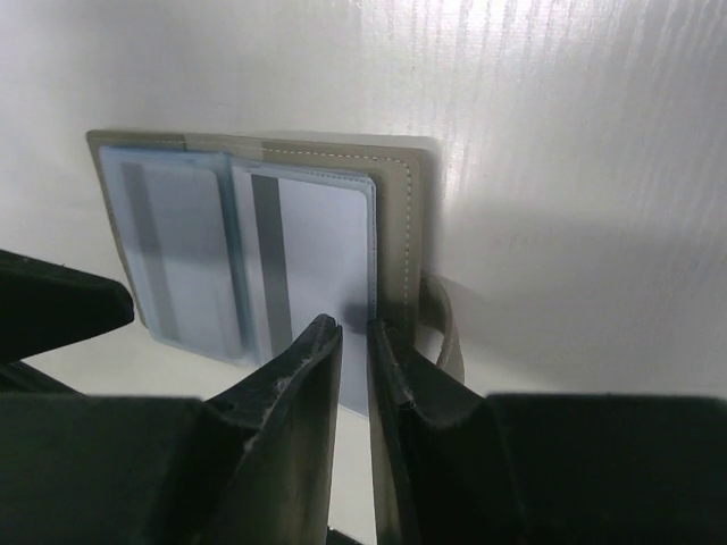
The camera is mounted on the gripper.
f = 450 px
Prompt: How far does the camera sit from point x=208, y=82 in centimetres? Just the number.
Response: 16.1

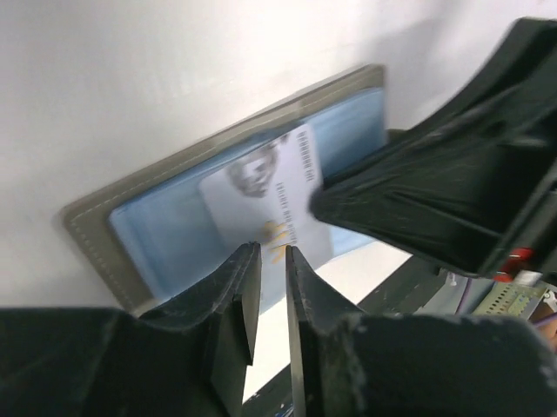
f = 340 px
Prompt: How far does the camera sit from point x=533, y=143 in centimetres? Just the number.
Response: 13.0

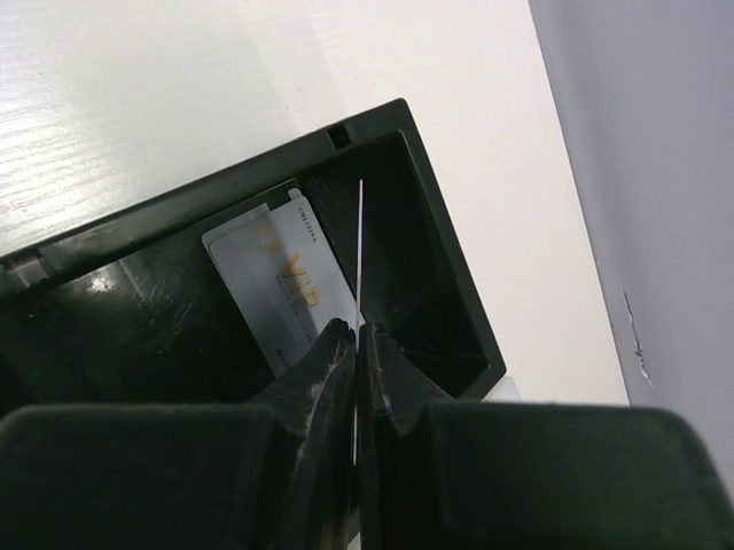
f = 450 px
Prompt: How far does the camera sit from point x=317, y=261 in centimetres? Just the number.
Response: 21.5

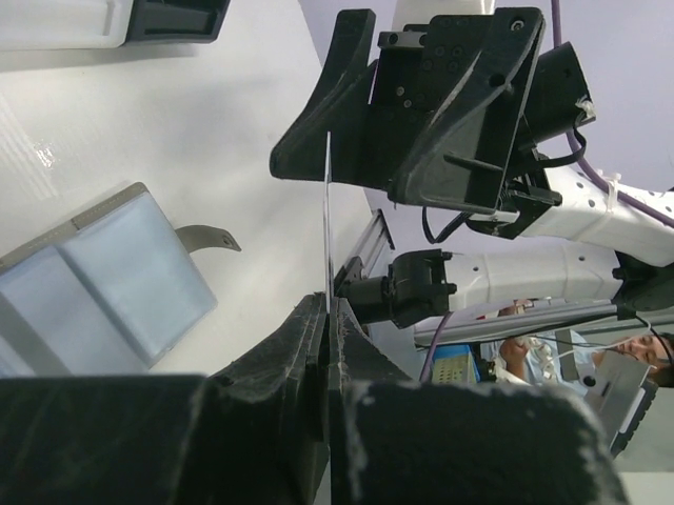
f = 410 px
Prompt: How far does the camera sit from point x=513, y=58 in centimetres? Just the number.
Response: 19.1

